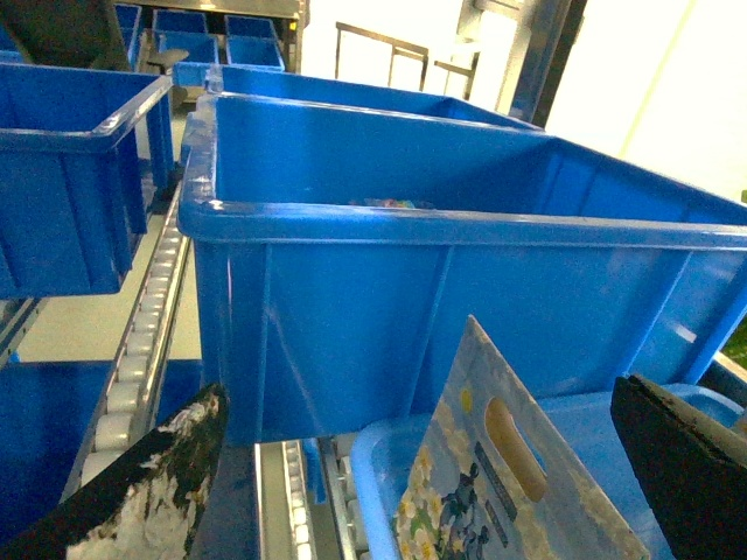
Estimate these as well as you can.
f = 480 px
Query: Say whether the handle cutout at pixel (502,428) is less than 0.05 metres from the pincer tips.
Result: no
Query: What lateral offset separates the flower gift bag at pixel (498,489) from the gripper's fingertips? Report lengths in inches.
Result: Close to 1.5 inches right.
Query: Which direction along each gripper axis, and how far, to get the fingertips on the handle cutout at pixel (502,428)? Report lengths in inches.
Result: You'd move 1.5 inches right, 2.9 inches down and 2.3 inches forward.
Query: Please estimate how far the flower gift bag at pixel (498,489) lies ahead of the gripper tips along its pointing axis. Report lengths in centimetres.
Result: Still 4.7 centimetres.
